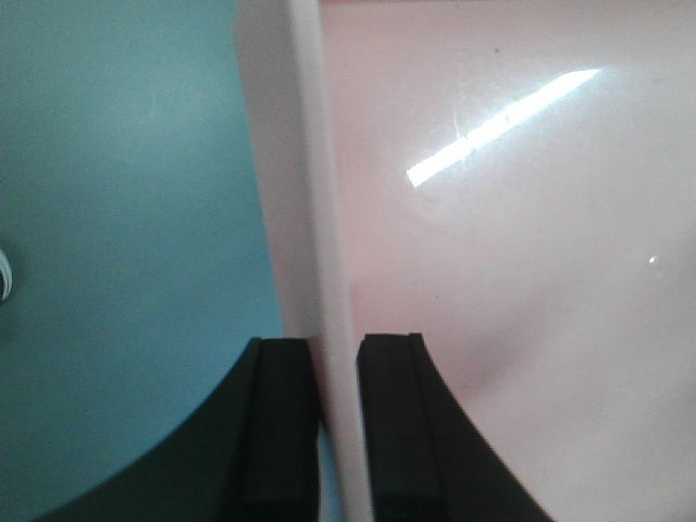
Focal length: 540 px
true distance the surface at (x=415, y=165) to the surface at (x=455, y=196): 2.1 cm.
the surface at (x=415, y=165) depth estimate: 22.9 cm.
range to the surface at (x=680, y=123): 21.7 cm.
